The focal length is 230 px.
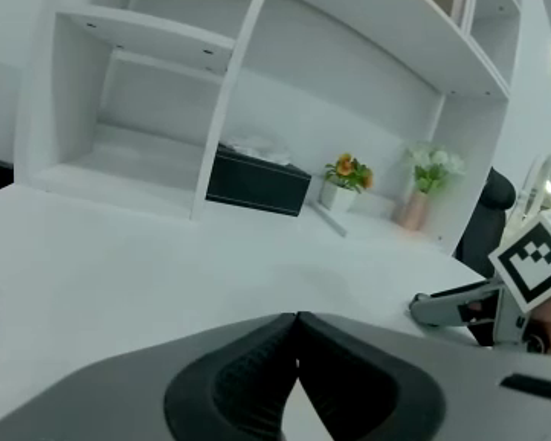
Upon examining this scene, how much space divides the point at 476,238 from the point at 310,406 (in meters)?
1.104

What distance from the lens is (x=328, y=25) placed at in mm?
467

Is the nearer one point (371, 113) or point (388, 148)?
point (371, 113)

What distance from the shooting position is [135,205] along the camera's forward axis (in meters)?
0.313

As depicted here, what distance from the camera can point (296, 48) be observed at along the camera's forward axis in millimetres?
481

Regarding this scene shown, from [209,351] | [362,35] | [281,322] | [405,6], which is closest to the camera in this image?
[209,351]

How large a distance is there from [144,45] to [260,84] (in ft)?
0.900

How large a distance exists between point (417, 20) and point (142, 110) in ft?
2.094

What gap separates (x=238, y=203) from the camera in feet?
1.494

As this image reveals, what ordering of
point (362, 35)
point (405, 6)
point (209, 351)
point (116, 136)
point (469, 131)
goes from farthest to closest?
point (469, 131), point (362, 35), point (116, 136), point (405, 6), point (209, 351)

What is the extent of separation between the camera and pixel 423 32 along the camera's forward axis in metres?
0.368

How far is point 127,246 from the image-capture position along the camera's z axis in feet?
0.752

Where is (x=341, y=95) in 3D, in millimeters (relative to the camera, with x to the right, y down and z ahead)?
(176, -342, 560)

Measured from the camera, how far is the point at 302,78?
1.701ft

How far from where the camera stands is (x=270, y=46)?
0.466 m

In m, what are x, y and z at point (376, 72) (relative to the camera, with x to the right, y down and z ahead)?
(0.287, -0.428, 0.552)

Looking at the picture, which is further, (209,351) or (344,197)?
(344,197)

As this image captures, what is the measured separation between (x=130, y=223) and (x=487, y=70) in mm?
804

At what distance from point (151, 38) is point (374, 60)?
575 millimetres

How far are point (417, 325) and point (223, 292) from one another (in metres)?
0.230

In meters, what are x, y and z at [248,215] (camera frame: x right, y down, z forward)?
(-0.051, -0.008, 0.426)

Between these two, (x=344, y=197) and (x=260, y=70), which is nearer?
(x=260, y=70)

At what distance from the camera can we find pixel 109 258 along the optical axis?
0.661 ft
